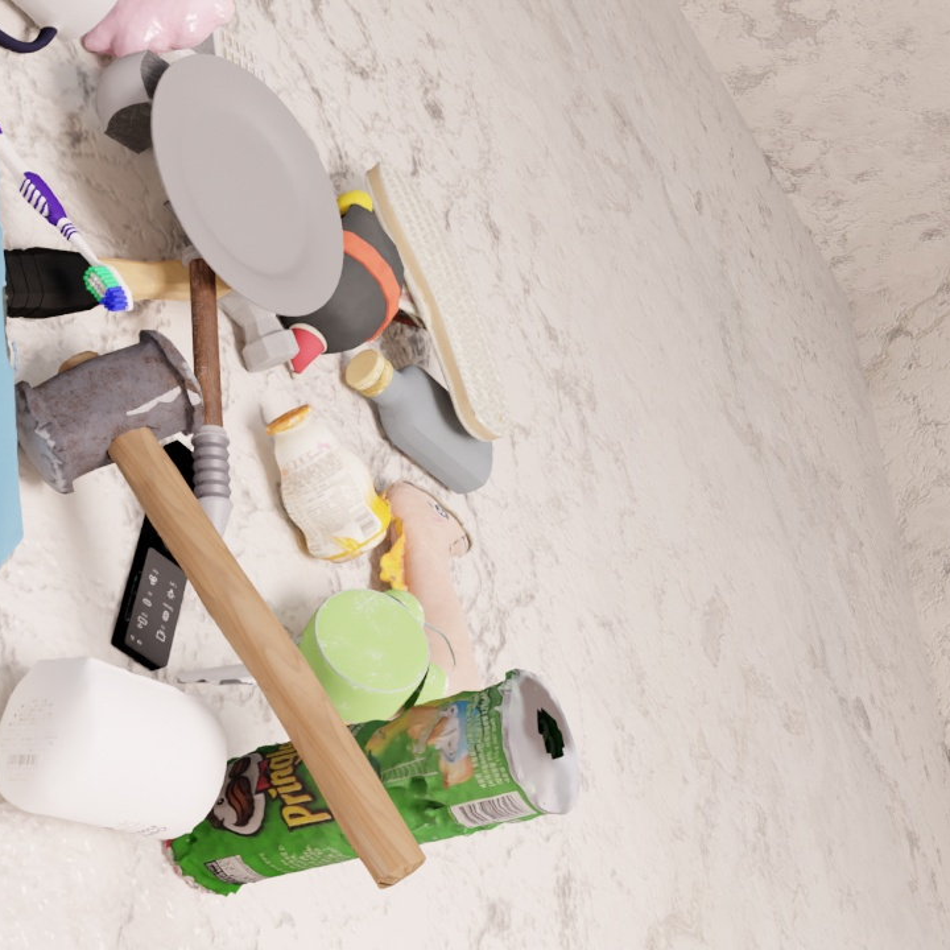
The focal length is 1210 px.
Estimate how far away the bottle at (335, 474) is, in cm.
84.0
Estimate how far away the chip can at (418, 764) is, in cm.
63.0
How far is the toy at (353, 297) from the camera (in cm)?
90.8
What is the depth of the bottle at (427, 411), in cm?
100.5
